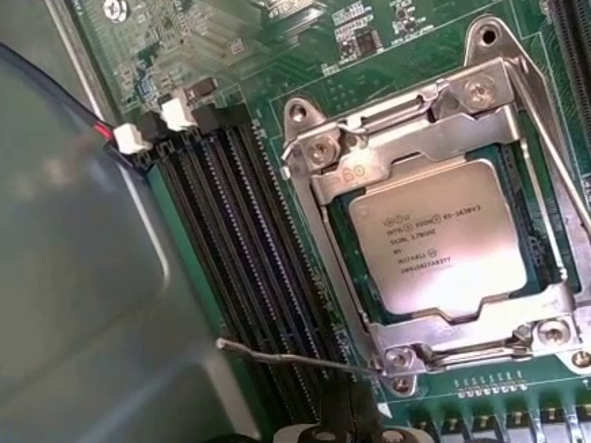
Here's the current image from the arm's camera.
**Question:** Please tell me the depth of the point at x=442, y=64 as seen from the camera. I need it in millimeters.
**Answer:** 146 millimeters

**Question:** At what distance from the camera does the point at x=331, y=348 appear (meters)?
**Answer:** 0.181 meters

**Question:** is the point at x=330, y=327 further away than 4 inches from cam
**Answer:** yes

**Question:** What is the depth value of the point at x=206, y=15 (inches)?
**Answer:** 6.6 inches

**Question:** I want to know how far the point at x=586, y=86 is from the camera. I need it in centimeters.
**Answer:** 13.2 centimeters

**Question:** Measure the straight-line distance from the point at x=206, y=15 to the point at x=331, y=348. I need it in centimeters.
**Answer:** 11.5 centimeters

